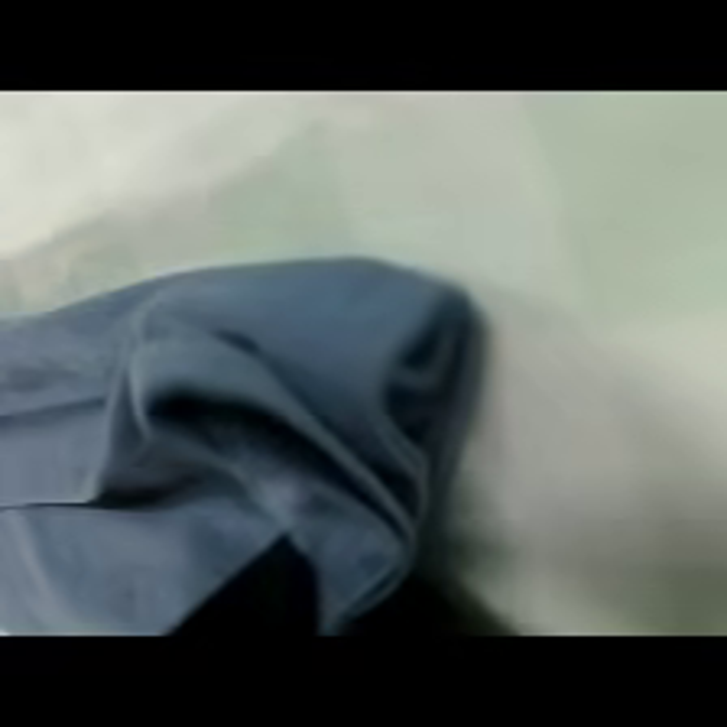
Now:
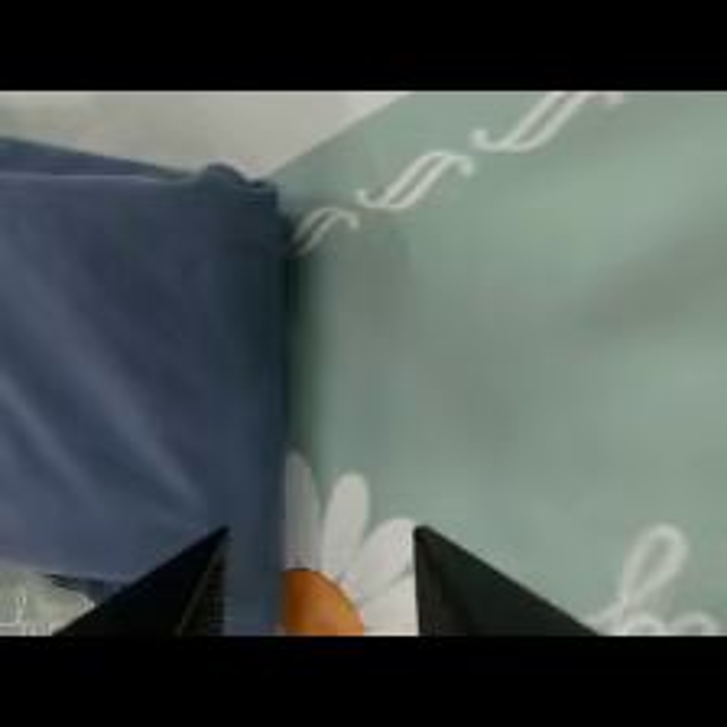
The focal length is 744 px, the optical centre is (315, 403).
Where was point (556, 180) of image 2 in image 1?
out of view
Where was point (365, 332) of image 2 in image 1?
out of view
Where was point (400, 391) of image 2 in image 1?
out of view
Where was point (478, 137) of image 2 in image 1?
out of view
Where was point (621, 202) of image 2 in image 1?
out of view
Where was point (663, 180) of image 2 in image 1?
out of view
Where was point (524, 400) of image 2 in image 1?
out of view
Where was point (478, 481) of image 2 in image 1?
out of view
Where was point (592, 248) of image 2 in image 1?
out of view
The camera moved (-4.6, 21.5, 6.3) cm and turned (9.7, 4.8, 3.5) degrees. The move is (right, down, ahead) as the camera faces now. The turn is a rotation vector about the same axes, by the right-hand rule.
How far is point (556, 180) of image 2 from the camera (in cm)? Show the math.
Match in image 1: out of view, so can't triangulate
Depth by eye ~ 16.1 cm
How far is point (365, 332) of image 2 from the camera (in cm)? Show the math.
Match in image 1: out of view, so can't triangulate
Depth by eye ~ 20.4 cm
